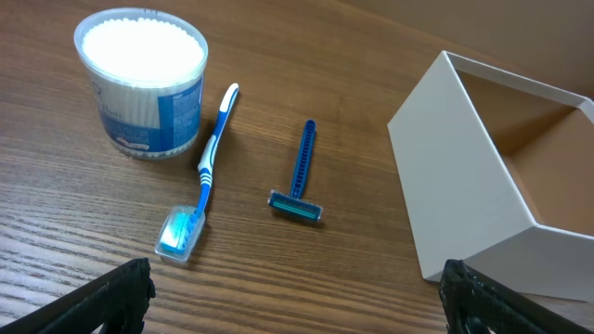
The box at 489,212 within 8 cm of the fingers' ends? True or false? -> False.
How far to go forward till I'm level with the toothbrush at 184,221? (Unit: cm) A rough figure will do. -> 10
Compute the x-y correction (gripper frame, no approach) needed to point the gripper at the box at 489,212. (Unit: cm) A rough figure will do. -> 12 right, then 4 down
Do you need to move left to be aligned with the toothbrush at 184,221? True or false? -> True.
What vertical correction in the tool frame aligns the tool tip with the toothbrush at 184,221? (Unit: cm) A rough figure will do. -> 5 down
